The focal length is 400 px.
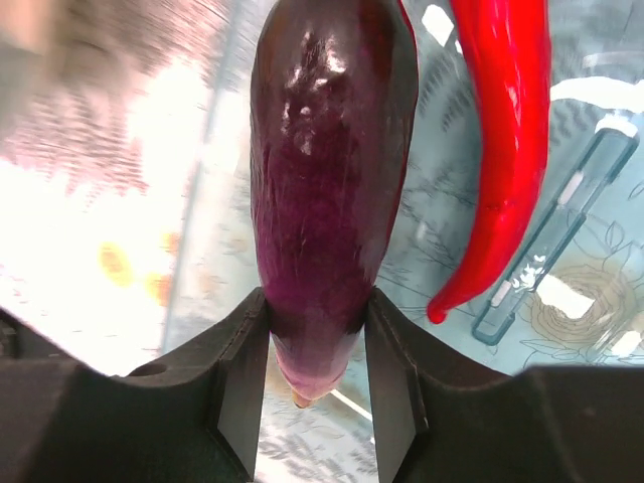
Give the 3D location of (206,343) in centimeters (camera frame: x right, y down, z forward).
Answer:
(-2.6, 2.2, 9.0)

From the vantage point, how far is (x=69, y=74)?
0.813ft

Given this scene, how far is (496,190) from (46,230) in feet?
1.05

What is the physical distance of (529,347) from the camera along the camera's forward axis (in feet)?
0.63

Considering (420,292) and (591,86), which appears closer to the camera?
(591,86)

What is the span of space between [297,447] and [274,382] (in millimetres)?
52

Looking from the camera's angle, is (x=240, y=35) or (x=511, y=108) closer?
(x=511, y=108)

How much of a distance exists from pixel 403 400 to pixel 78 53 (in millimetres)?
275

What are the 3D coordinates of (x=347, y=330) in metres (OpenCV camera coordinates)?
(0.009, 0.028, 0.133)

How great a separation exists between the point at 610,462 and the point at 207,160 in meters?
0.23

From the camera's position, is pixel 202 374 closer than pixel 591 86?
Yes

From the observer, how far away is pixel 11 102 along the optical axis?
27.6 centimetres

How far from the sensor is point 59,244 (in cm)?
30.3

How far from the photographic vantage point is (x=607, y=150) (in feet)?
0.51

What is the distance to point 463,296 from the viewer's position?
0.17m

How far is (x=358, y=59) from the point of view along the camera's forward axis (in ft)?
0.29

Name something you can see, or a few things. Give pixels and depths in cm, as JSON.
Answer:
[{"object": "eggplant", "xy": [327, 171], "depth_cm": 9.7}, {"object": "red chilli", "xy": [498, 151], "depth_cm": 13.6}]

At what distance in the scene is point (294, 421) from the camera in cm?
26.7
